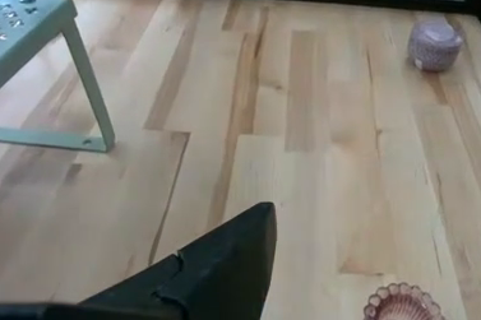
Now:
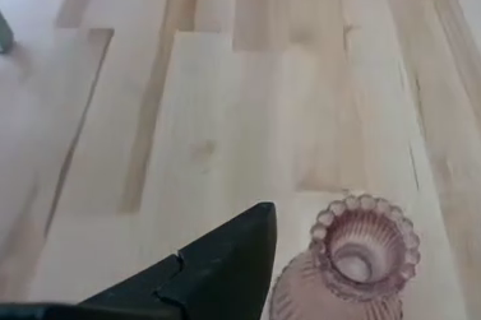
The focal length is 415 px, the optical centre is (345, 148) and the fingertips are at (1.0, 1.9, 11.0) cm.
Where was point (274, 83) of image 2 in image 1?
[319, 179]
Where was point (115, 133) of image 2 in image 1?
[192, 221]
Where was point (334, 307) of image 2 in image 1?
out of view
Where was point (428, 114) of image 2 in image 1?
[448, 208]
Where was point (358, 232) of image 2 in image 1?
[397, 311]
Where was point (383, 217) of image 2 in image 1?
[417, 300]
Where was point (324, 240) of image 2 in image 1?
[374, 317]
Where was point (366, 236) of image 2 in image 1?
[403, 315]
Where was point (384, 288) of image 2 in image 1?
out of view
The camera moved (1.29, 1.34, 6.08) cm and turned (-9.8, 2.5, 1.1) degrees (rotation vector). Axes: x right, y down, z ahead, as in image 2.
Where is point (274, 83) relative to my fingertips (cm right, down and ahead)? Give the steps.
In image 1: (319, 179)
Lens distortion: small
Without the rotation = (319, 179) rotated by (9.8, -2.5, -1.1) degrees = (301, 108)
Parallax in x = 301 - 274 = 27 px
Pixels from centre = 301 - 345 = -44 px
Depth = (focal length * move right - pixels from centre * move ahead) / parallax = (415 * 1.29 - (-44) * 6.08) / 27 = (535.35 - (-267.52)) / 27 = 802.87 / 27 = 29.7 cm
Right of the camera = (x - centre x) * depth / focal length = (274 - 345) * 29.7 / 415 = -5.1 cm
Down from the camera = (y - centre y) * depth / focal length = (83 - 148) * 29.7 / 415 = -4.7 cm
Offset = (right, down, depth) - fingertips = (-5.1, -4.7, 29.7) - (1.0, 1.9, 11.0) = (-6.1, -6.6, 18.7) cm
Between the fingers? no
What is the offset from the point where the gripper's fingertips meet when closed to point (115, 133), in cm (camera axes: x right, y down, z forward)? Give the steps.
In image 1: (192, 221)
Lens distortion: small
Without the rotation = (192, 221) rotated by (9.8, -2.5, -1.1) degrees = (174, 153)
Parallax in x = 174 - 115 = 59 px
Pixels from centre = 174 - 345 = -171 px
Depth = (focal length * move right - pixels from centre * move ahead) / parallax = (415 * 1.29 - (-171) * 6.08) / 59 = (535.35 - (-1039.68)) / 59 = 1575.03 / 59 = 26.7 cm
Right of the camera = (x - centre x) * depth / focal length = (115 - 345) * 26.7 / 415 = -14.8 cm
Down from the camera = (y - centre y) * depth / focal length = (133 - 148) * 26.7 / 415 = -1.0 cm
Offset = (right, down, depth) - fingertips = (-14.8, -1.0, 26.7) - (1.0, 1.9, 11.0) = (-15.8, -2.9, 15.7) cm
Between the fingers? no
